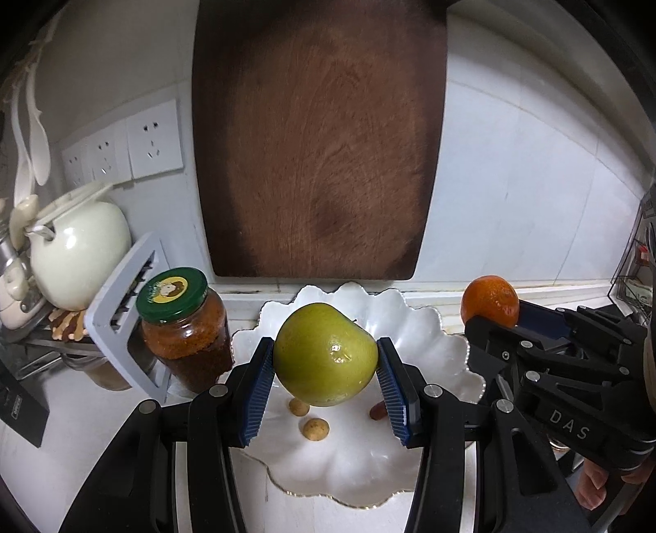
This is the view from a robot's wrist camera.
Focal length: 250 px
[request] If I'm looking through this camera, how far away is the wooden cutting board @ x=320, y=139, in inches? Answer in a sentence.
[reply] The wooden cutting board @ x=320, y=139 sits about 8.9in away.
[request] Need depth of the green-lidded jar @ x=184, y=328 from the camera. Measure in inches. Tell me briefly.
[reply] Around 8.4in.
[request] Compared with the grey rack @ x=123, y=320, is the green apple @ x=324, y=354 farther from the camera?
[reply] No
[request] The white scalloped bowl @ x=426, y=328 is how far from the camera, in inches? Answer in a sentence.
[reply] The camera is 12.4in from the white scalloped bowl @ x=426, y=328.
